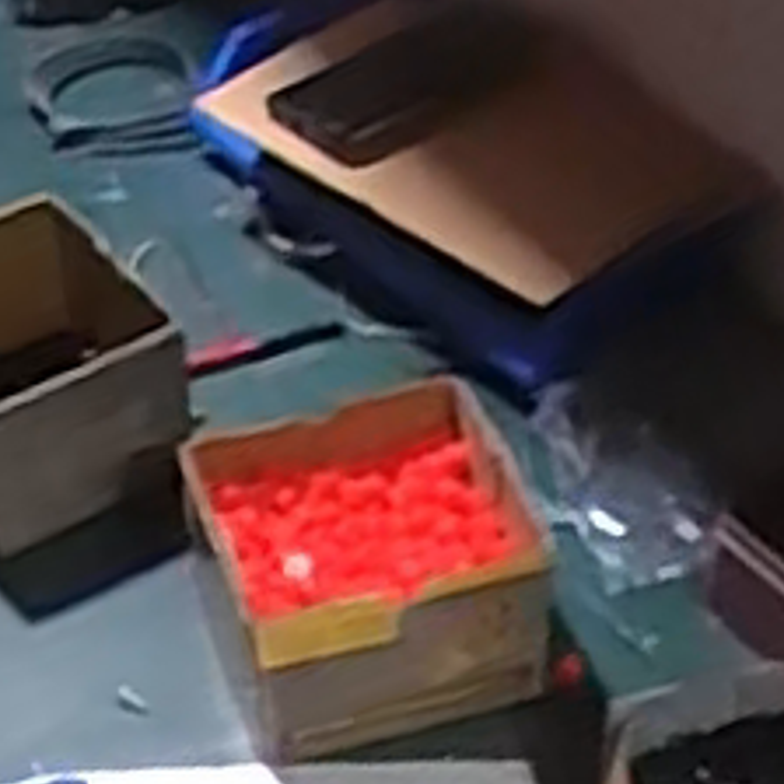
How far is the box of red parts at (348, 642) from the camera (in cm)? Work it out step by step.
Edges: (205, 612), (544, 529)
Real size ≈ 17.2 cm
Apparent size = √((544 − 205)² + (612 − 529)²) = 349 px
Focal length ≈ 1970 px
Distance = focal length × real size ÷ apparent size = 1970 × 17.2 ÷ 349 = 97.1 cm
